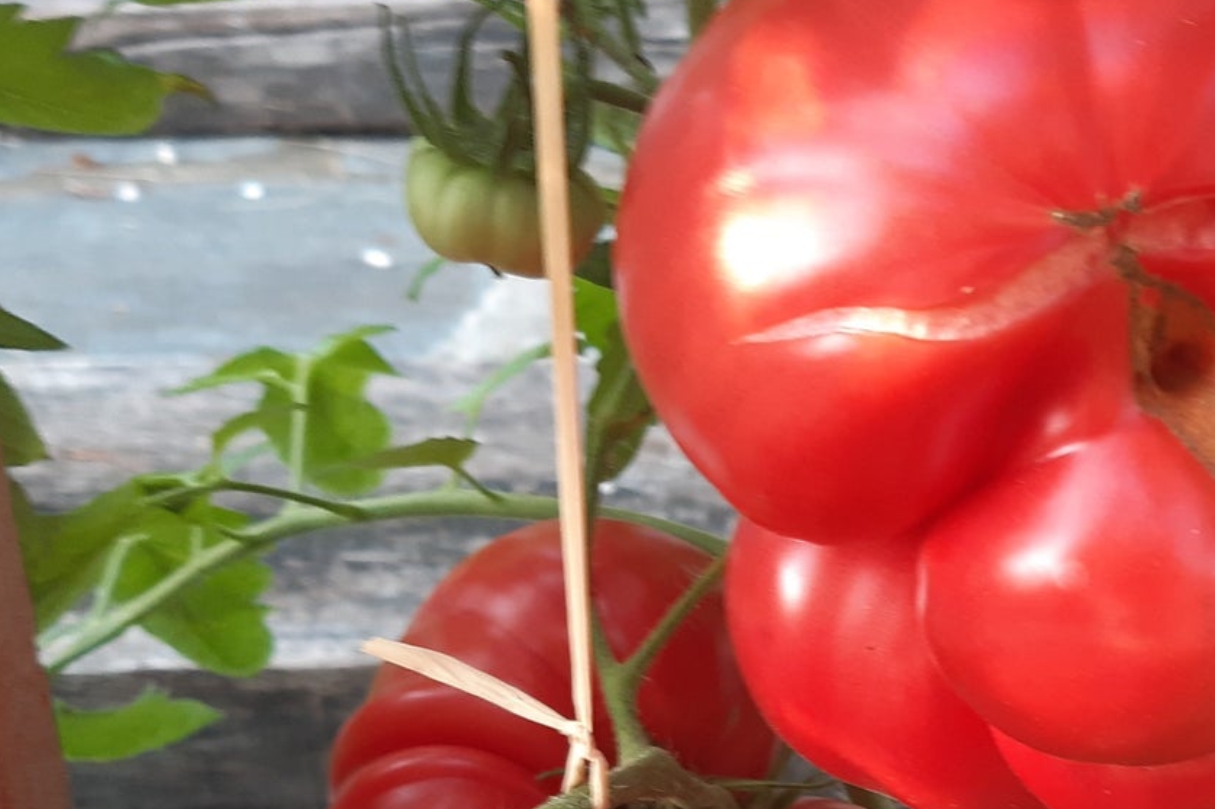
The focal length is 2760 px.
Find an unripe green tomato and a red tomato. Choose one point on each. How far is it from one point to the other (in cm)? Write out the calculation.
Unripe green tomato: at (489, 212), depth ≈ 45.0 cm
Red tomato: at (1082, 350), depth ≈ 34.3 cm
Gap in the image plane ≈ 10.0 cm
Depth gap = 45.0 − 34.3 = 10.7 cm
Distance = √(gap in the image plane² + depth gap²) = √(10.0² + 10.7²) = 14.6 cm
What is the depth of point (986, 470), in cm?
35.4
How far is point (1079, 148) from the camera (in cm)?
33.4
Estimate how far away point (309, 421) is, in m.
0.57
